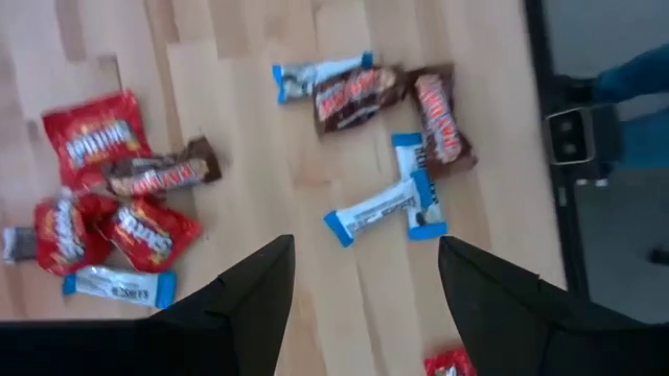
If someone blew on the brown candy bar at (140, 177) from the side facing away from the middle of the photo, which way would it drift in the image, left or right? right
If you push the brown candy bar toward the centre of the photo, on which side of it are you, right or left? left
